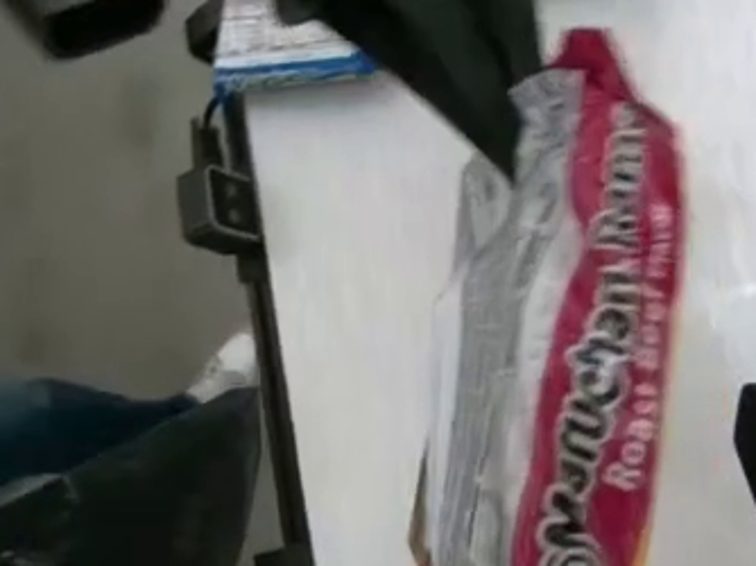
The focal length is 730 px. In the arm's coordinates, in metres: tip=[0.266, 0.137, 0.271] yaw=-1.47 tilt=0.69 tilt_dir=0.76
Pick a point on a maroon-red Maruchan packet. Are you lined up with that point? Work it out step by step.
Maroon-red Maruchan packet: pixel (555, 304)
Spot straight below the gripper: (548, 414)
Offset right in the image ~ 0.001 m
Offset up in the image ~ 0.020 m
Image right, in the arm's axes = (cos(yaw), sin(yaw)) = (cos(-1.47), sin(-1.47)) = (0.101, -0.995)
Image up, in the arm's axes = (-sin(yaw), cos(yaw)) = (0.995, 0.101)
Move = offset right * image right + offset up * image up = 0.001 * (0.101, -0.995) + 0.020 * (0.995, 0.101) = (0.020, 0.001) m
Target = tip + move = (0.266, 0.137) + (0.020, 0.001) = (0.286, 0.138) m
Distance to move = sqrt(0.020**2 + 0.001**2) = 0.02002 m
Lined up (within 0.02 m)? 0.02002 >= 0.02, so no
